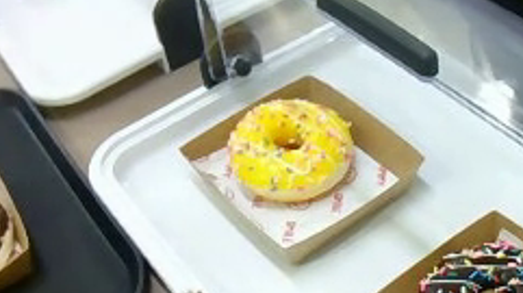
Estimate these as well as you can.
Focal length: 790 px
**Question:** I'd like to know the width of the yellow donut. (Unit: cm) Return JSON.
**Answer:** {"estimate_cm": 9.1}

